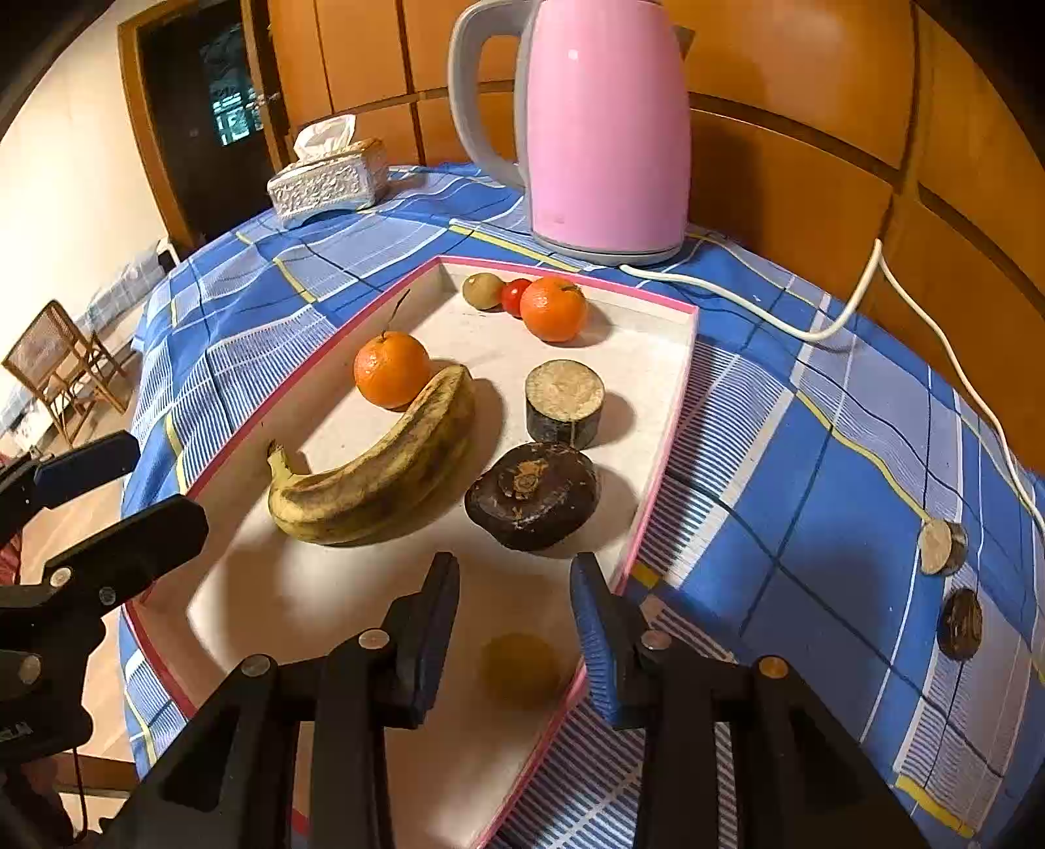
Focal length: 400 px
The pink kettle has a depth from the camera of 23.8 cm.
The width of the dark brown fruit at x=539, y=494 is 4.3 cm.
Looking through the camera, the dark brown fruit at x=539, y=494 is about 13.8 cm away.
